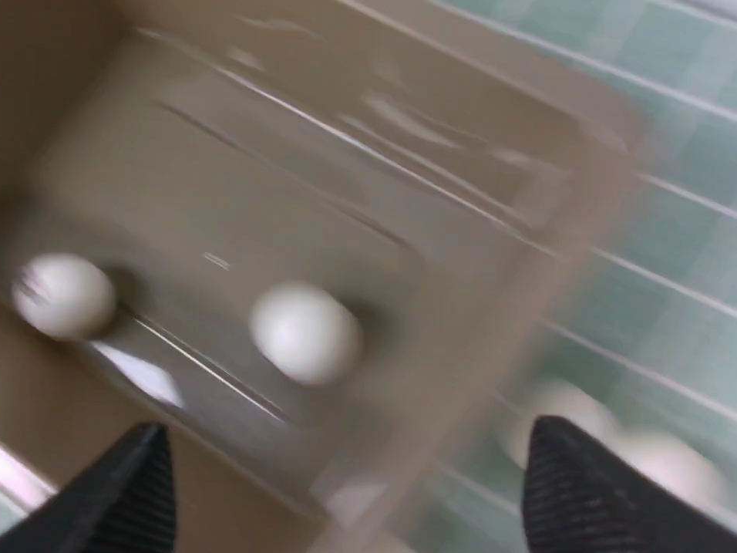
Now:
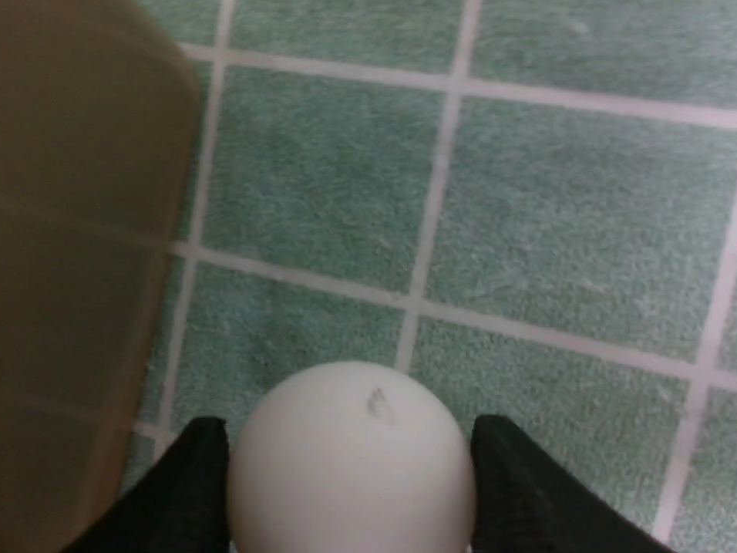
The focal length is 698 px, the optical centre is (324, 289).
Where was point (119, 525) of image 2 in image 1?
on the gripper
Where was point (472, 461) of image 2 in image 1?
on the gripper
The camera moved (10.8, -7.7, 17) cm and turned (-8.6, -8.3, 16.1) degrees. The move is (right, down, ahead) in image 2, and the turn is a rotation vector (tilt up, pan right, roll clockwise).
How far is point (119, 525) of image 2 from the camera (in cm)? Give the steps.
Match in image 1: it moves with the camera, so can't triangulate
Depth ≈ 8.4 cm
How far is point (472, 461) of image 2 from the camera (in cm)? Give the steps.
Match in image 1: it moves with the camera, so can't triangulate
Depth ≈ 11.2 cm
